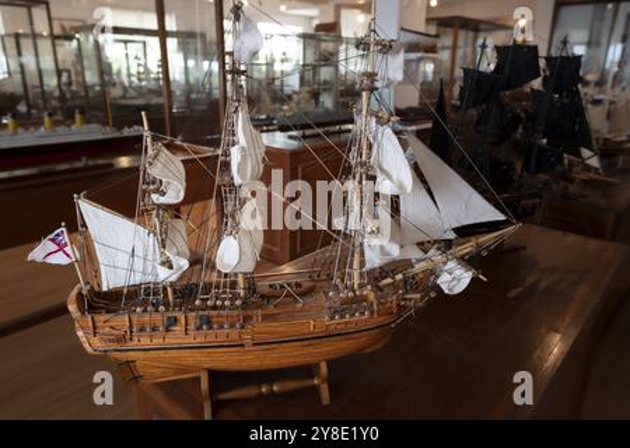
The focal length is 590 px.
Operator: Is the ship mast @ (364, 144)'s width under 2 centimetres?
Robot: yes
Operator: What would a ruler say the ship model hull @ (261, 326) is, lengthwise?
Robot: 74.5 centimetres
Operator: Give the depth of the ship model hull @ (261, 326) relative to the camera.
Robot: 95.5 centimetres
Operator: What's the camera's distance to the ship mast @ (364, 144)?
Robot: 96.7 centimetres
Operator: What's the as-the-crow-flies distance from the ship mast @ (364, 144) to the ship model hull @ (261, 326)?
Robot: 34.2 centimetres
